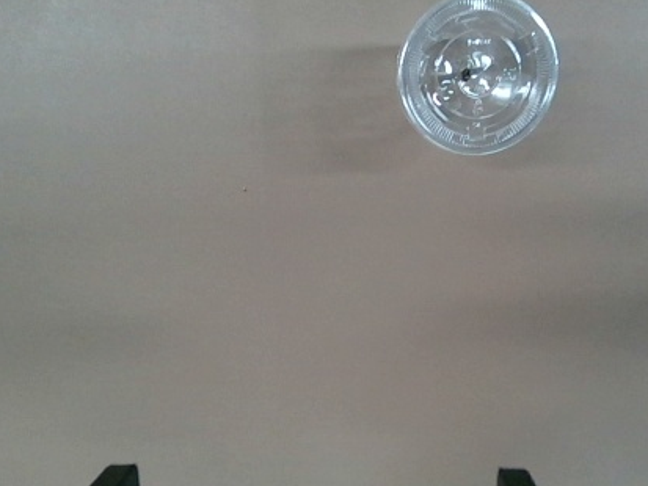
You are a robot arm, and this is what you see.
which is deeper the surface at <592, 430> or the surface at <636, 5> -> the surface at <592, 430>
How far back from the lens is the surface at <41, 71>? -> 52.7 cm
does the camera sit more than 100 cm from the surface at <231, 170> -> no
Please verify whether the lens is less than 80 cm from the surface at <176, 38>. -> yes
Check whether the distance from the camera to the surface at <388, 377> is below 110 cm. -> yes
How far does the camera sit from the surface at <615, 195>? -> 52.2 cm
